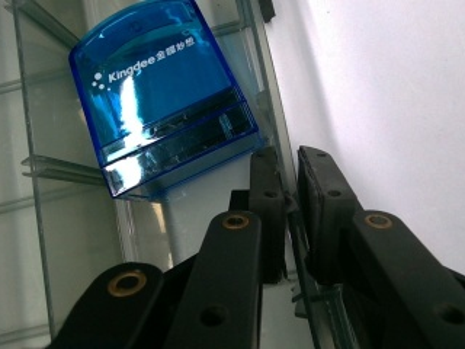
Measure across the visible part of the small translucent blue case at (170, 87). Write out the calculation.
True span ≈ 4.9 cm
Edge pixels: (88, 127), (226, 61)
Span in the image = √((226 − 88)² + (127 − 61)²) = 153 px
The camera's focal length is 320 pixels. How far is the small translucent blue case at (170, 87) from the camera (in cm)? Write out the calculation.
Depth = focal length × true span / span in the image = 320 × 4.9 / 153 = 10.2 cm
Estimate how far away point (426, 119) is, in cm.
11.2
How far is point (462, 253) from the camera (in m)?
0.106
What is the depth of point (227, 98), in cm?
9.6
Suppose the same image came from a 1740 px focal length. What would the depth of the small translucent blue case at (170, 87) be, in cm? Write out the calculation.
Depth = focal length × true span / span in the image = 1740 × 4.9 / 153 = 55.7 cm
